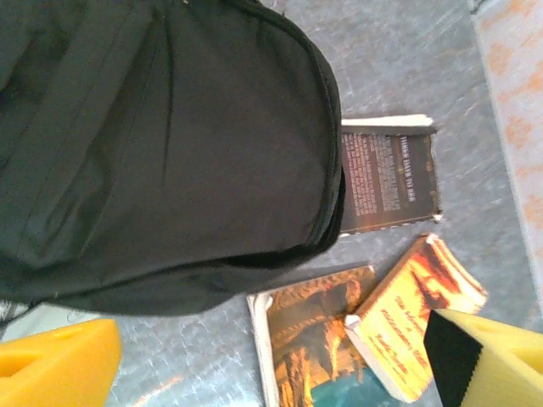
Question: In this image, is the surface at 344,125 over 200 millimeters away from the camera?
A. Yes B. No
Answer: A

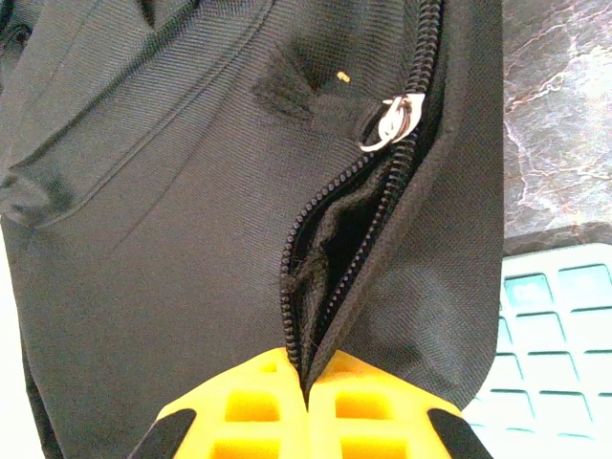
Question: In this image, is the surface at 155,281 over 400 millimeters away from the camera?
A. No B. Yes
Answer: A

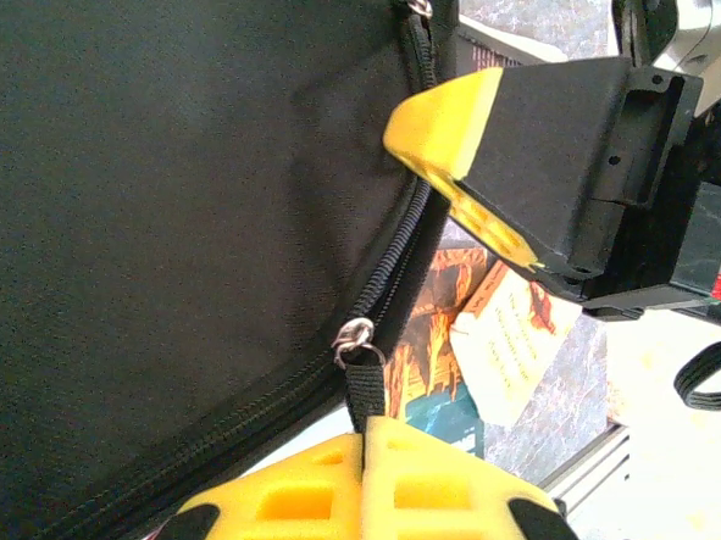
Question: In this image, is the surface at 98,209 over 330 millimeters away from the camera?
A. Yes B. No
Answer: B

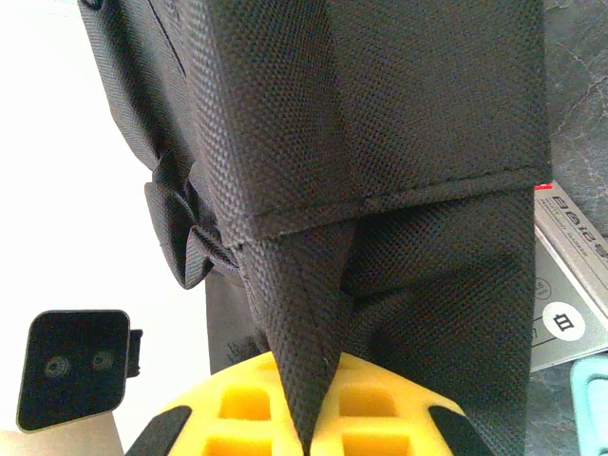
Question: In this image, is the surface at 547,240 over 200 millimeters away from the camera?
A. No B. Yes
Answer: A

